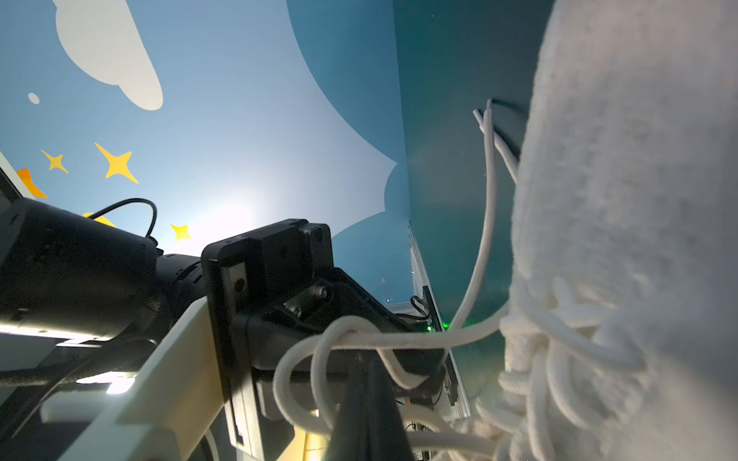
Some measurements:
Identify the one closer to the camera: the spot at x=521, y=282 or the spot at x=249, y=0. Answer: The spot at x=521, y=282 is in front.
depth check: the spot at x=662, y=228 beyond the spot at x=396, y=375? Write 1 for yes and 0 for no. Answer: 0
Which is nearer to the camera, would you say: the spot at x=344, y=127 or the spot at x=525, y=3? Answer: I'd say the spot at x=525, y=3.
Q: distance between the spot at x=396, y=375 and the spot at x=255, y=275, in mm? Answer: About 85 mm apart.
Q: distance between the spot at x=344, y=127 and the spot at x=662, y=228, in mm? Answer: I'd say 635 mm.
